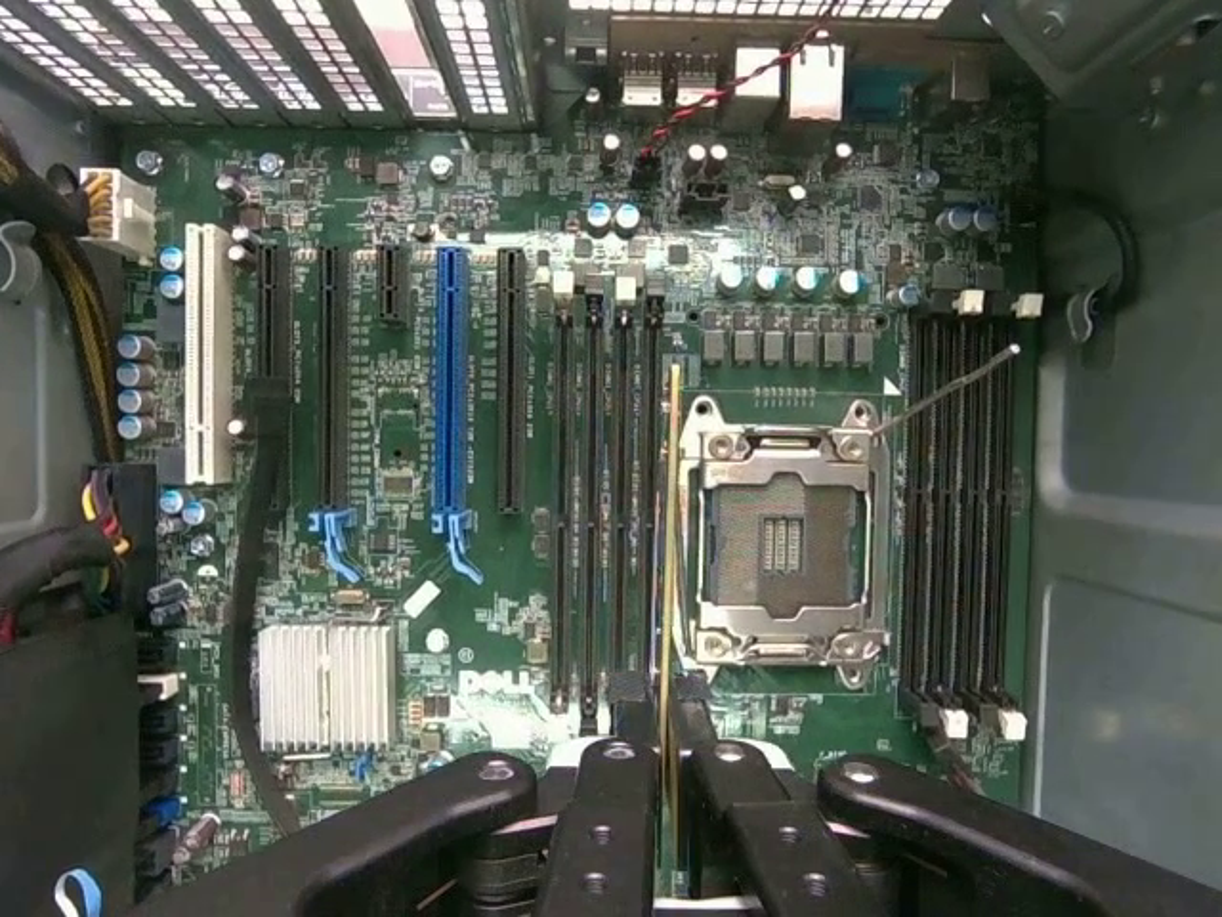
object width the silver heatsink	47 mm
